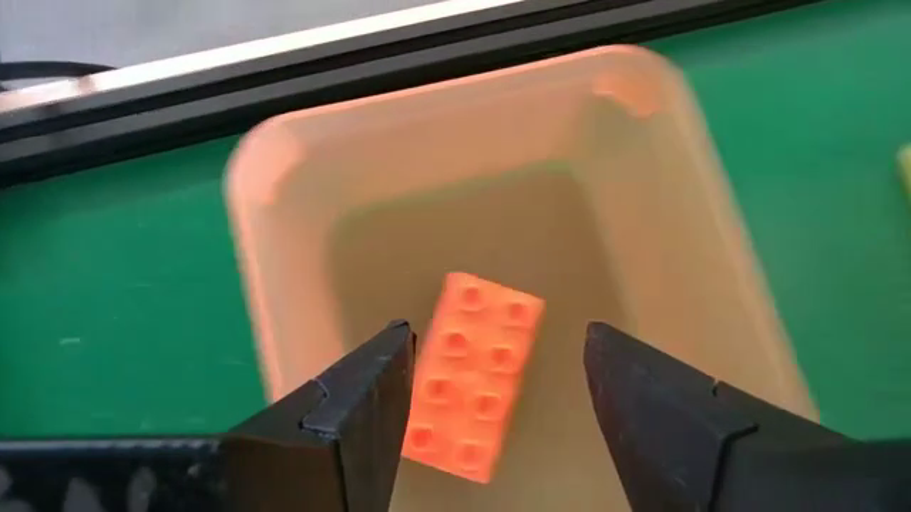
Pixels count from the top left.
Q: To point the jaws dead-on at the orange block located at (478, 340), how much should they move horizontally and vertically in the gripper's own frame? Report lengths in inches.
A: 0.1 in to the left / 1.1 in down
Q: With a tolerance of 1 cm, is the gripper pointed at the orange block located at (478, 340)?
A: nope
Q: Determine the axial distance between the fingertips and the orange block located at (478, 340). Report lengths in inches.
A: 1.9 in
